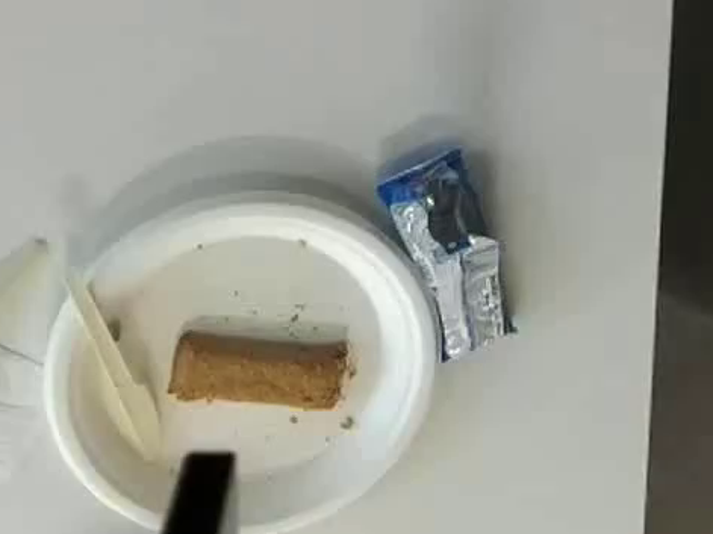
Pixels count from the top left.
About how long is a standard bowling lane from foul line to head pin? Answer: About 18 meters (60 feet)
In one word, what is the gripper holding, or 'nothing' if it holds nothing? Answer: Nothing
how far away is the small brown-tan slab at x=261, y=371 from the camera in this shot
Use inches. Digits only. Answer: 24.1
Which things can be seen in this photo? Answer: plate, brown bar, pale utensil, crumbs, wrapper, table
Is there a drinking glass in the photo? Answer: No, there is no drinking glass in view.
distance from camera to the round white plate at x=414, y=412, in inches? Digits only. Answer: 25.5
